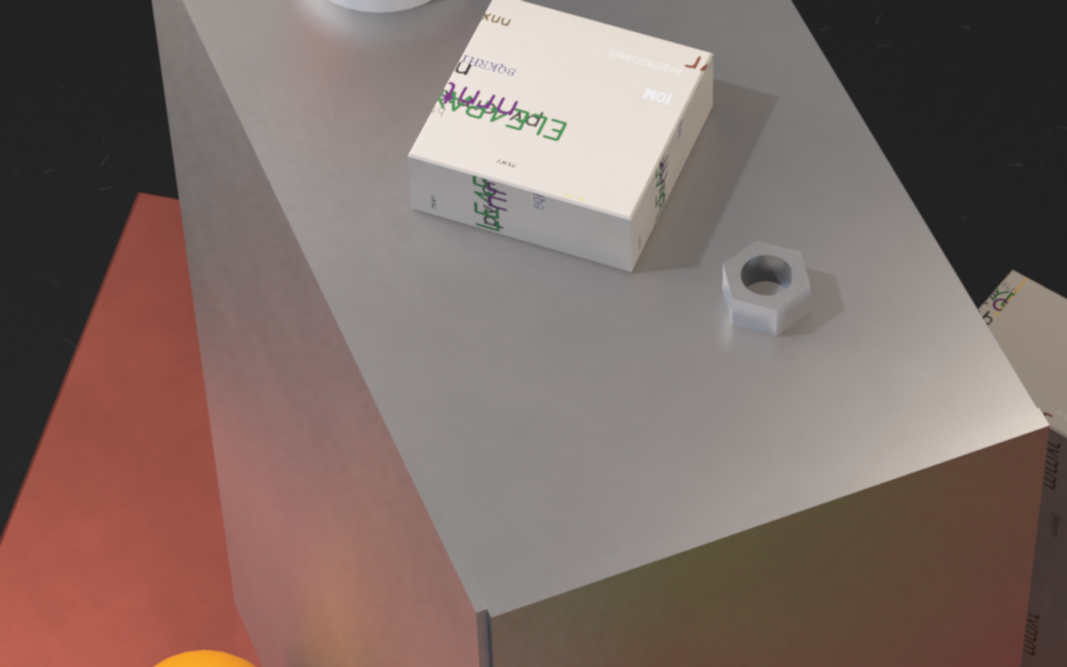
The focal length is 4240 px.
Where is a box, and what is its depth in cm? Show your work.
Location: (562, 132)
Endpoints: (441, 95), (683, 166)
Apparent size = sqrt((683 - 441)**2 + (166 - 95)**2) = 252 px
Actual size ~ 8.3 cm
Depth = focal length * actual size / apparent size = 4240 * 8.3 / 252 = 139.7 cm
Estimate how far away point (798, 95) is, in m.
1.431
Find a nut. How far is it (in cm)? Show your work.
Location: (766, 269)
Endpoints: (766, 243), (766, 333)
Apparent size = 333 - 243 = 90 px
Actual size ~ 3.0 cm
Depth = focal length * actual size / apparent size = 4240 * 3.0 / 90 = 141.3 cm
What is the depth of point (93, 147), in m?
2.944
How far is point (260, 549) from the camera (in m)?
1.701
